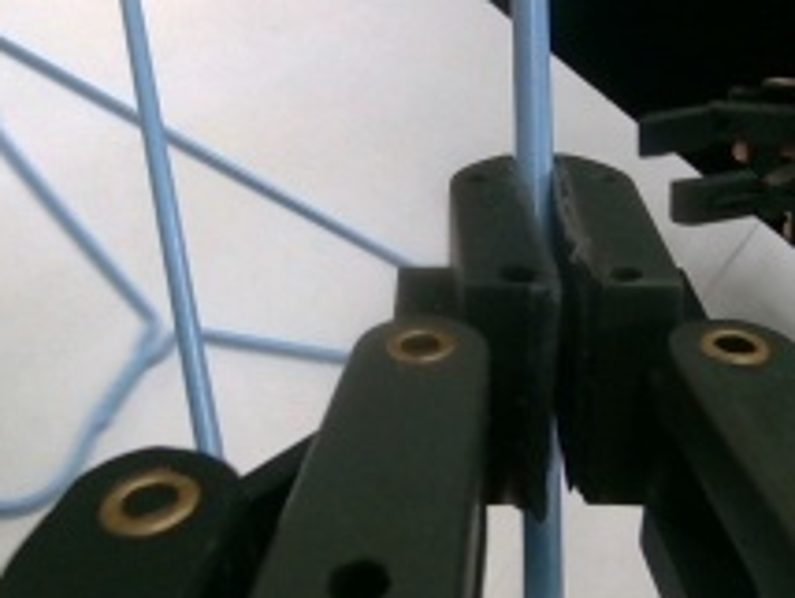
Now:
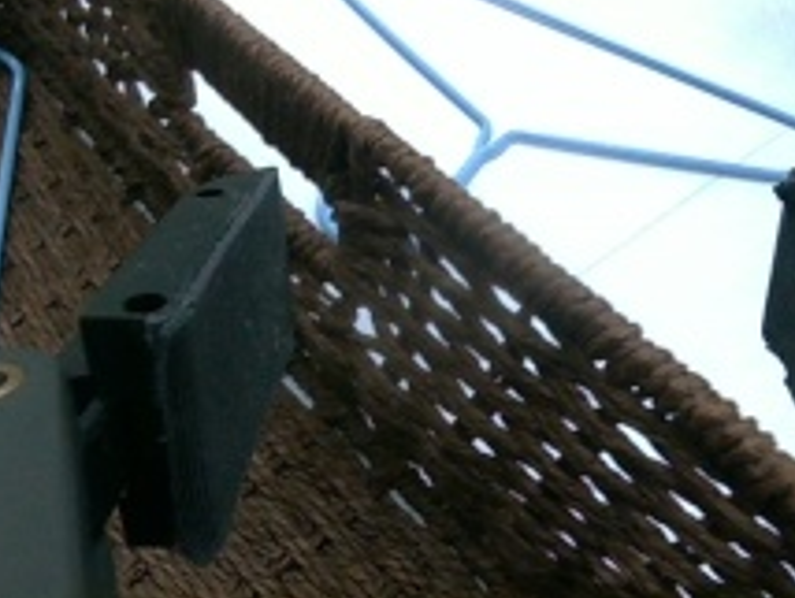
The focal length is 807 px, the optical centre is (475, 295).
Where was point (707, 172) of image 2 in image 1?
hidden
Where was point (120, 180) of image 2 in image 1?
out of view
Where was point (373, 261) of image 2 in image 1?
out of view
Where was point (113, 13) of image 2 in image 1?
out of view
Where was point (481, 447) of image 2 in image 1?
out of view
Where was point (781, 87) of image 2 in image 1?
hidden
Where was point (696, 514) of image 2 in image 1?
out of view
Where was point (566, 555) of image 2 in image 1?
out of view
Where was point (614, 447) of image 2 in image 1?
out of view
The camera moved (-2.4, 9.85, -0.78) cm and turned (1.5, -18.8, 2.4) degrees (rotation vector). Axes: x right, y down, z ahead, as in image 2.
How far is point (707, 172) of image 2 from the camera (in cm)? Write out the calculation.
Same point in image 1: hidden, so can't triangulate
Depth by eye ≈ 36.8 cm
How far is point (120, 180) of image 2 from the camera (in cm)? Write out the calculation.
Same point in image 1: out of view, so can't triangulate
Depth by eye ≈ 30.5 cm
